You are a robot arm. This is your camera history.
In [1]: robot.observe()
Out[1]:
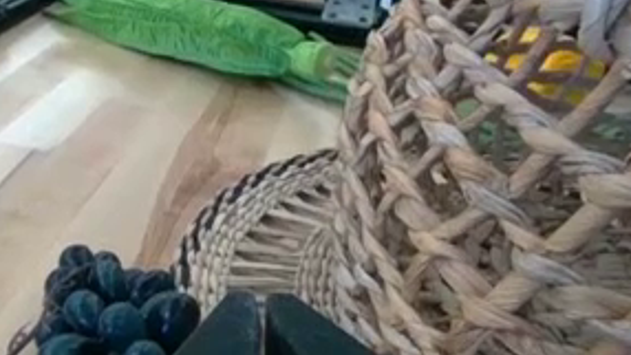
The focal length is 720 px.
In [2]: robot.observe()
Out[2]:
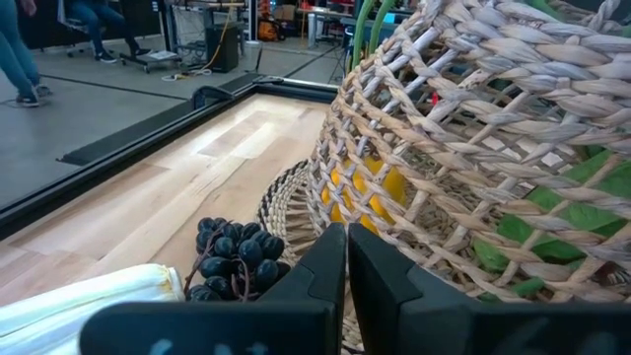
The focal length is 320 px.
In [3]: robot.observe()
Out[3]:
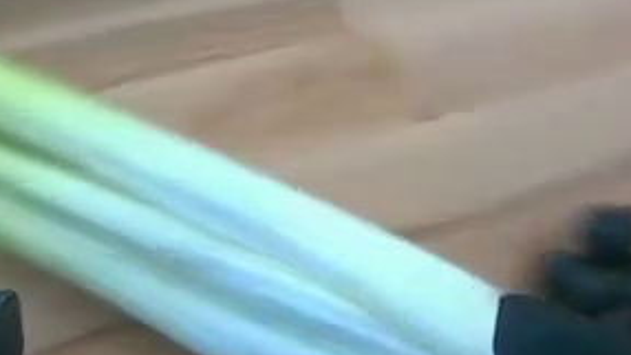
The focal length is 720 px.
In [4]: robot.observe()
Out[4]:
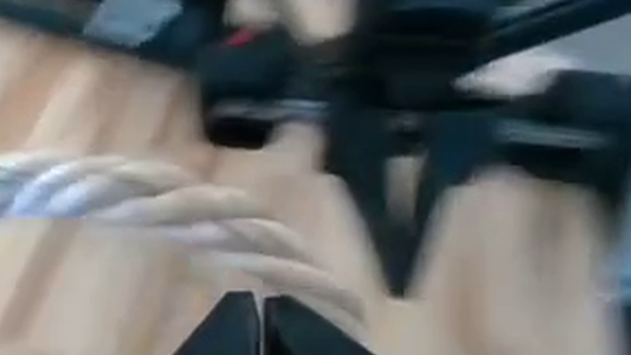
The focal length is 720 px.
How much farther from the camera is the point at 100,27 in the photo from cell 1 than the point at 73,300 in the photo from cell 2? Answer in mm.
467 mm.
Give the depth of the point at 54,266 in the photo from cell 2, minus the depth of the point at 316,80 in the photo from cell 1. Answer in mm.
-360 mm.
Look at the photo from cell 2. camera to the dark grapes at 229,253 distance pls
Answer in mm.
180 mm.
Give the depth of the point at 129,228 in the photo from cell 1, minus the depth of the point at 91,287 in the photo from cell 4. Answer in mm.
-109 mm.
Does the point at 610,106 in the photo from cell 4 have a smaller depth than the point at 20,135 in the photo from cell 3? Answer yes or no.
No.
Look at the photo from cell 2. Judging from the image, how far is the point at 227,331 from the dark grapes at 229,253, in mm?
152 mm.
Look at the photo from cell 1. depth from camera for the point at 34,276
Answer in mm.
305 mm.
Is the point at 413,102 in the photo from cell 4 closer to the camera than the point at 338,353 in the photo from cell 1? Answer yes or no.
No.
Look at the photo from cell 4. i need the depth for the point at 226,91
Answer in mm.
318 mm.
